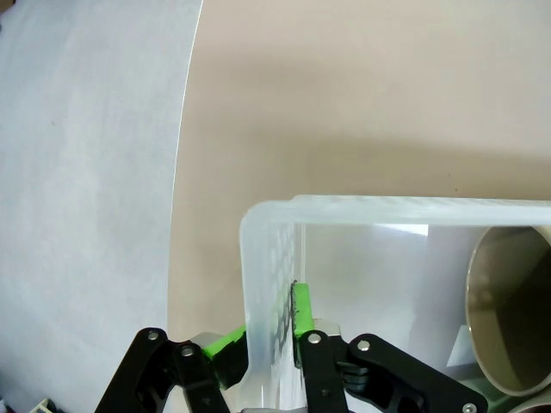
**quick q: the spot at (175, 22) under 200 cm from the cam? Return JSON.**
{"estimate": true}

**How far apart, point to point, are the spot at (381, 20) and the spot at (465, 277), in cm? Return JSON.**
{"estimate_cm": 18.4}

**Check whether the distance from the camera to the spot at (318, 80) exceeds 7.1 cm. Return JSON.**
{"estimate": true}

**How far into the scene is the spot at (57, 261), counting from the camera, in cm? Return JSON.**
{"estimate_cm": 113.6}

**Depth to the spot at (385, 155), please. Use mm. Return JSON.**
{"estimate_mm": 180}

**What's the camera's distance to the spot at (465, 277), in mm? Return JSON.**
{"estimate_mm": 189}

